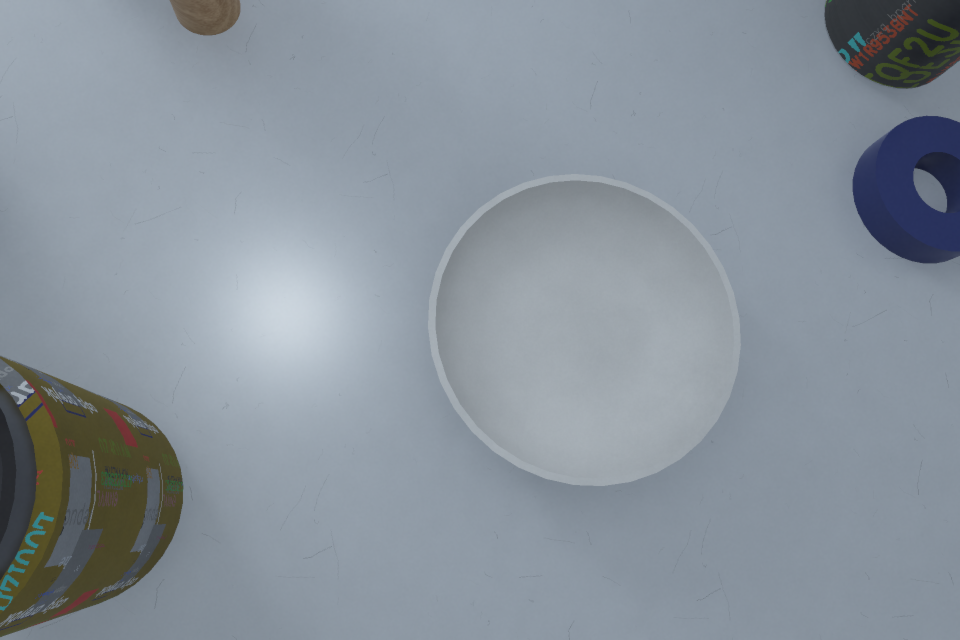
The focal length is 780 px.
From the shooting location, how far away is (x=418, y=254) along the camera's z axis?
0.354 metres

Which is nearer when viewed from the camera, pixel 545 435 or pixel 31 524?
pixel 31 524

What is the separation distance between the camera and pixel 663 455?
319 mm

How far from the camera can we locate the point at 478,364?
337 mm

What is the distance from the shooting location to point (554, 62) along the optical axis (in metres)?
0.387

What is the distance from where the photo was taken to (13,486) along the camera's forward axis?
6.91 inches

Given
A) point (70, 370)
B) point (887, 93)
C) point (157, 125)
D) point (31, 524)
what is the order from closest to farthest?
point (31, 524), point (70, 370), point (157, 125), point (887, 93)

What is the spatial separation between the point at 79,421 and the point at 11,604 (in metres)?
0.050

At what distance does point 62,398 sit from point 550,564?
0.663 feet

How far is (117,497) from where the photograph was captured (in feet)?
0.769

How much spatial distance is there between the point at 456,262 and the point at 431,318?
0.029m

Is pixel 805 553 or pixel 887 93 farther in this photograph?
pixel 887 93

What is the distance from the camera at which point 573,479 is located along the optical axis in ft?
1.014

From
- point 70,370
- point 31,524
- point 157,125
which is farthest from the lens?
point 157,125

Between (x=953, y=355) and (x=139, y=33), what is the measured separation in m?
0.417

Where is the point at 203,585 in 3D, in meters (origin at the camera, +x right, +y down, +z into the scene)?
(-0.111, 0.106, 0.311)

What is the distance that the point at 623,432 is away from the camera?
0.336 meters

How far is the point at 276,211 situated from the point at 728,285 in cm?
20.3

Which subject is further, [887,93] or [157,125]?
[887,93]

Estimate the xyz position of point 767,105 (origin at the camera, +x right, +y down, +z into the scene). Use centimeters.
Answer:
(14.7, -11.0, 39.6)

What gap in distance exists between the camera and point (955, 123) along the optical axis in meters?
0.385

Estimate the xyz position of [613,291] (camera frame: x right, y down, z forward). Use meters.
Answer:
(0.062, -0.013, 0.358)

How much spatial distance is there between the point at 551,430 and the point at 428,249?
99mm
